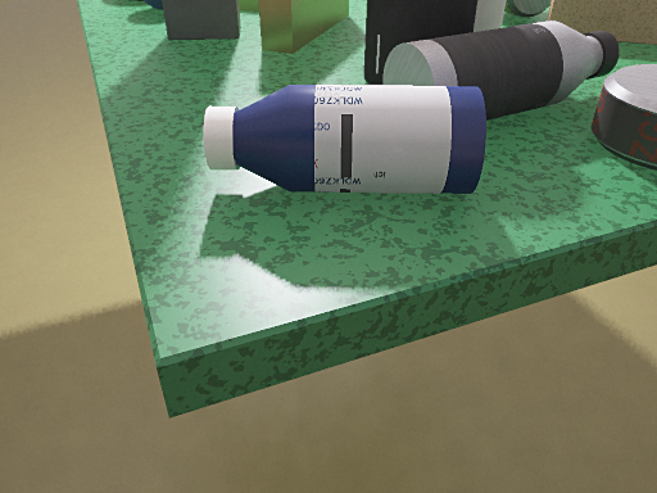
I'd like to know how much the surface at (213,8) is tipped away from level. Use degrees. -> 90
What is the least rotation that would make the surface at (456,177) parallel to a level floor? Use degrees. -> 73
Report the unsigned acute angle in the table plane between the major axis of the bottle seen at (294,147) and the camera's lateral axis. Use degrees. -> 1
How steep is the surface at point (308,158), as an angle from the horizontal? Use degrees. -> 85
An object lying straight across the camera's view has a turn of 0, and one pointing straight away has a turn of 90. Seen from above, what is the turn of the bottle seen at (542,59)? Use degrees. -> 28
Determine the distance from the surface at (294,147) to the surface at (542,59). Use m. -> 0.174
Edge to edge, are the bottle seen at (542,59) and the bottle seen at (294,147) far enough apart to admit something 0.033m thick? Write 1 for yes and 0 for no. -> 0
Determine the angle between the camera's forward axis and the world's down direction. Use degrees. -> 55
